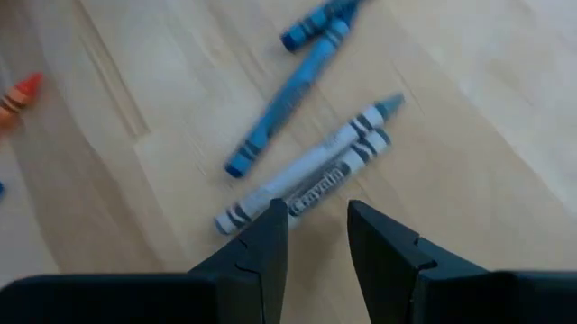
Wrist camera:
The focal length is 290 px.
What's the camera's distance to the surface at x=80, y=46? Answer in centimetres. It's roughly 15.6 cm from the lens.
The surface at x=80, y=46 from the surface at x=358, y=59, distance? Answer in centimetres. Close to 14.7 cm.
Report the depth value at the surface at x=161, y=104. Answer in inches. It's 5.5 in away.
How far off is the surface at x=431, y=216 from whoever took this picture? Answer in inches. The surface at x=431, y=216 sits about 4.4 in away.
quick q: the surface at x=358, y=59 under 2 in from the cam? no
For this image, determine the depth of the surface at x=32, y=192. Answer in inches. About 5.6 in from the camera.
